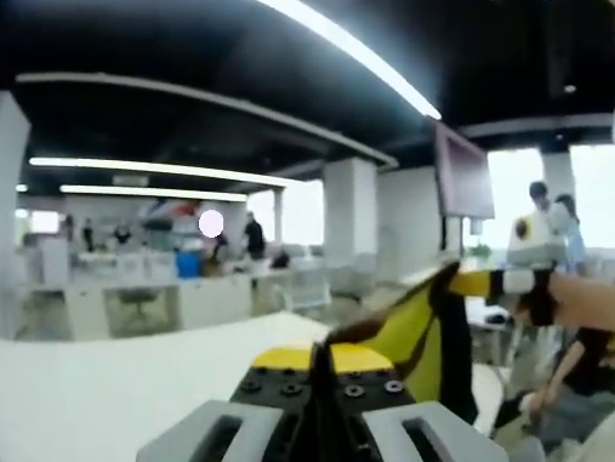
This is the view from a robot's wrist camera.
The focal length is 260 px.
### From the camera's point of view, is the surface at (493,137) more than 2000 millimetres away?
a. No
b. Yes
b

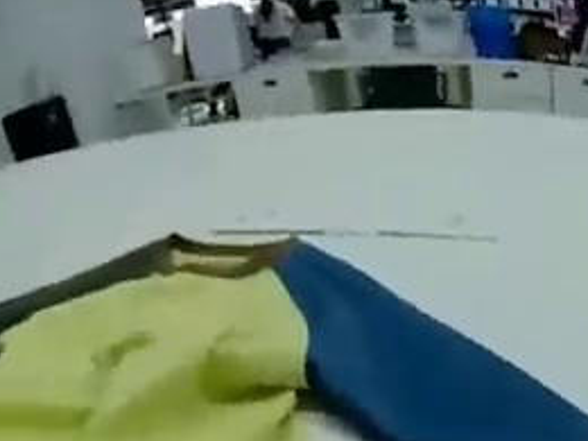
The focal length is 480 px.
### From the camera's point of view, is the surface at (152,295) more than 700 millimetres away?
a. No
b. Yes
a

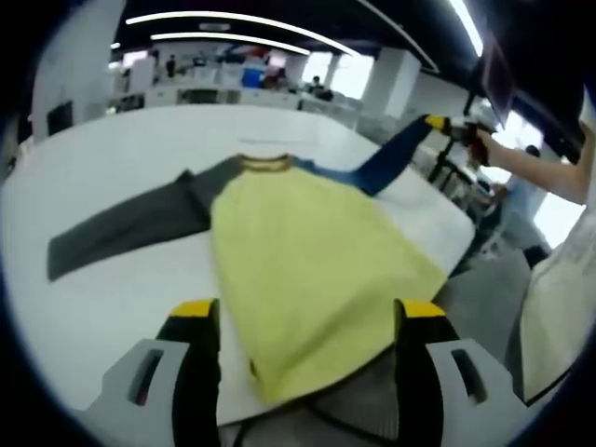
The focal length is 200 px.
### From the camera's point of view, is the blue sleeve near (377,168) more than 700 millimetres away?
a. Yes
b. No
b

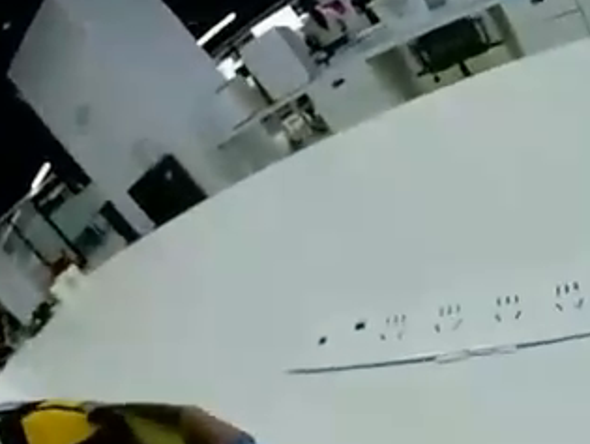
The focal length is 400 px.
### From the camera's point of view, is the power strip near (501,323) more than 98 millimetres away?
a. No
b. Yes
b

